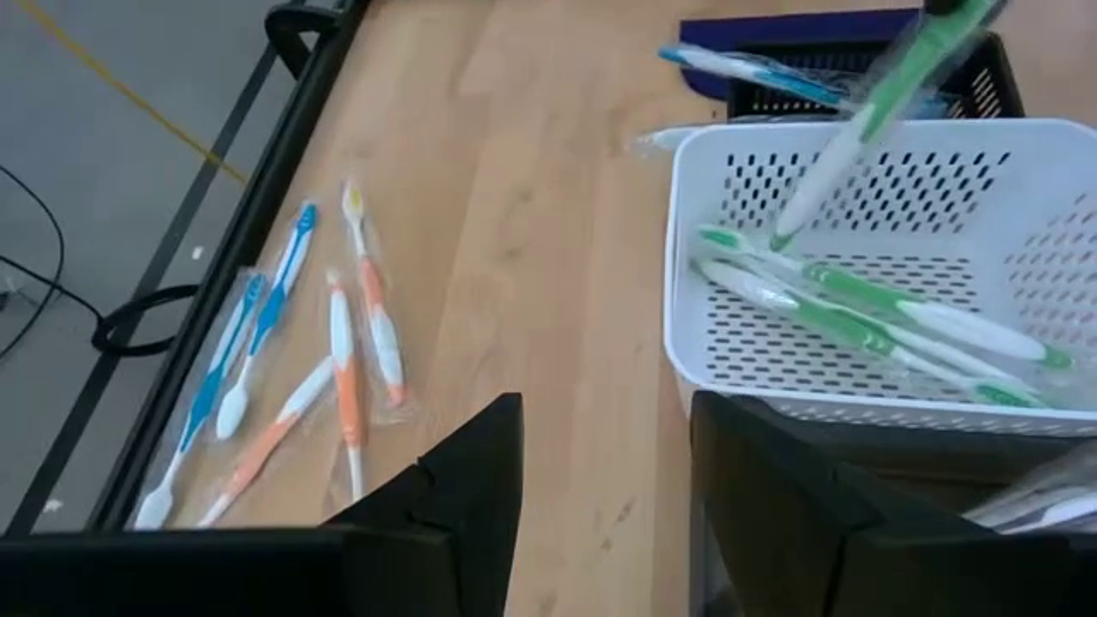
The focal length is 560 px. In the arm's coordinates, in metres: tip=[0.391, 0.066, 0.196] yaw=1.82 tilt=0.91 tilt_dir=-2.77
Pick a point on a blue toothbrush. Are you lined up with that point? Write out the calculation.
Blue toothbrush: at (753, 72)
Spot straight below the gripper: (637, 559)
Offset right in the image ≈ 0.095 m
Offset up in the image ≈ 0.265 m
Image right, in the arm's axes = (cos(yaw), sin(yaw)) = (cos(1.82), sin(1.82)) = (-0.247, 0.969)
Image up, in the arm's axes = (-sin(yaw), cos(yaw)) = (-0.969, -0.247)
Move = offset right * image right + offset up * image up = 0.095 * (-0.247, 0.969) + 0.265 * (-0.969, -0.247) = (-0.280, 0.027) m
Target = tip + move = (0.391, 0.066) + (-0.280, 0.027) = (0.111, 0.093) m
Length of the move = sqrt((-0.280)^2 + 0.027^2) = 0.281 m
Lined up (within 0.02 m)? 0.281 >= 0.02, so no
